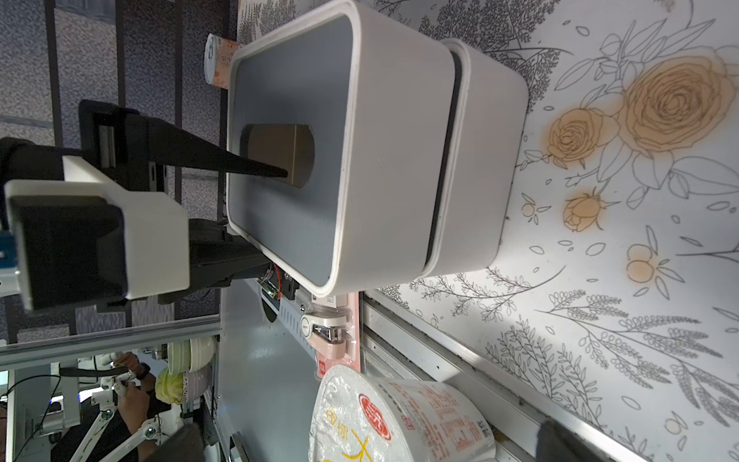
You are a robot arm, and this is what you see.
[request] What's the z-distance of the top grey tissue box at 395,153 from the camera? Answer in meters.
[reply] Roughly 0.154 meters.
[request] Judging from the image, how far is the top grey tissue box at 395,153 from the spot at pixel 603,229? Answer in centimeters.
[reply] Roughly 11.6 centimeters.
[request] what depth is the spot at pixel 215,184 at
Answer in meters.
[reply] Roughly 0.765 meters.
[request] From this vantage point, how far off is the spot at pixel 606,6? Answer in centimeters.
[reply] Roughly 17.8 centimeters.
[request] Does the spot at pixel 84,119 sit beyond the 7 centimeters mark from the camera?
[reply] Yes.
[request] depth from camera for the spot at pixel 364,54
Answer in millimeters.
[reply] Roughly 134 millimeters.
